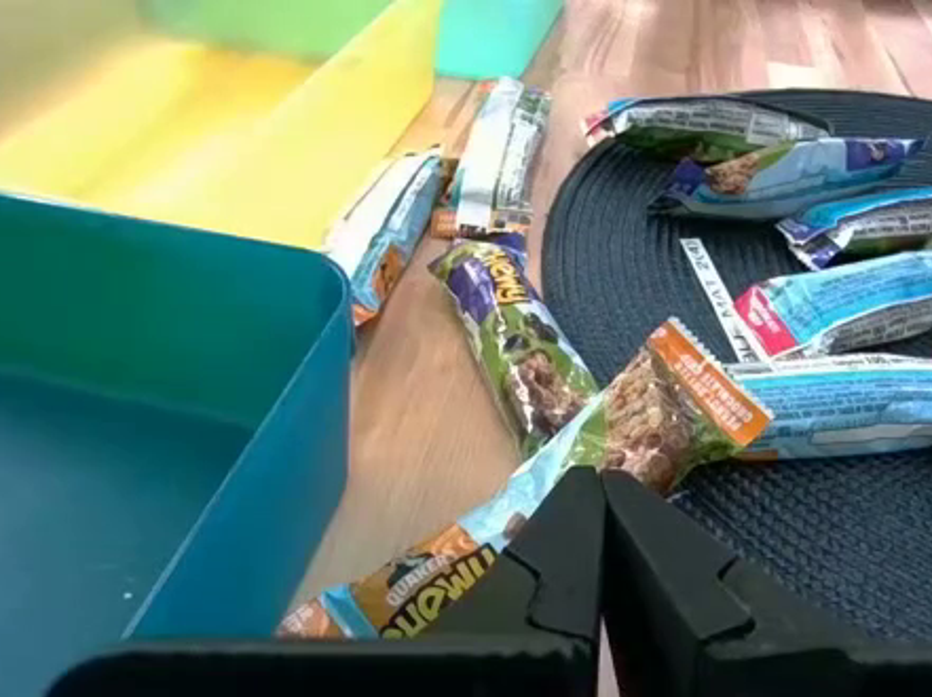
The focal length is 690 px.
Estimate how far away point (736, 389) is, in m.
0.197
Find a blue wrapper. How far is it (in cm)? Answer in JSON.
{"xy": [791, 176], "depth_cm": 30.3}
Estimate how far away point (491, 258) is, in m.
0.252
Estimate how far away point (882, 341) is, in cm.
25.3
